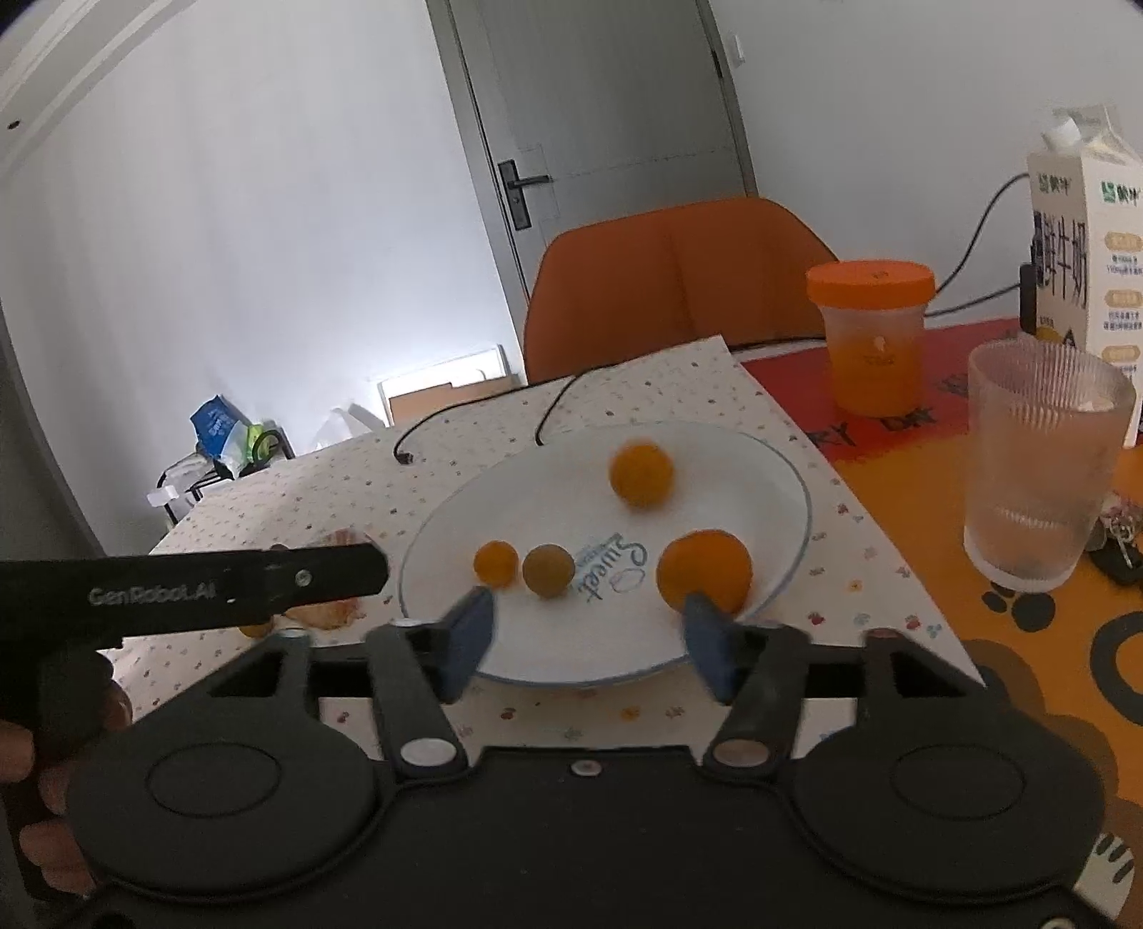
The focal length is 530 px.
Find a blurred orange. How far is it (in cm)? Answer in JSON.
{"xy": [641, 474], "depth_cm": 30.2}
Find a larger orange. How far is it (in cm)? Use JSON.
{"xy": [704, 570], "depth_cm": 21.3}
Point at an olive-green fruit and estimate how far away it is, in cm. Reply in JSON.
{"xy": [547, 570], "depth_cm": 26.0}
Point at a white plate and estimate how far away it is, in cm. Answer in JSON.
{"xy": [771, 472], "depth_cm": 26.6}
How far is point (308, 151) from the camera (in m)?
1.395
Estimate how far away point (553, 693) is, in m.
0.217
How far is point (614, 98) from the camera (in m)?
1.379
